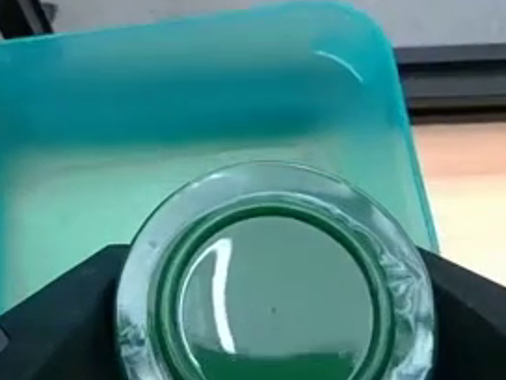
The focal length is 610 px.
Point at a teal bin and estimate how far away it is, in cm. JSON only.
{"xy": [54, 129], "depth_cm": 18.9}
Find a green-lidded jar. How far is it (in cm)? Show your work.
Pixel: (274, 302)
Edges: (118, 325), (432, 325)
Size in pixels = 432 - 118 = 314 px
Real size ≈ 4.0 cm
Distance = focal length · real size / size in pixels = 610 · 4.0 / 314 = 7.8 cm
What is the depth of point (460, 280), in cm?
8.6
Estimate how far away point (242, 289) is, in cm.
7.8
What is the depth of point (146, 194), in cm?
19.7
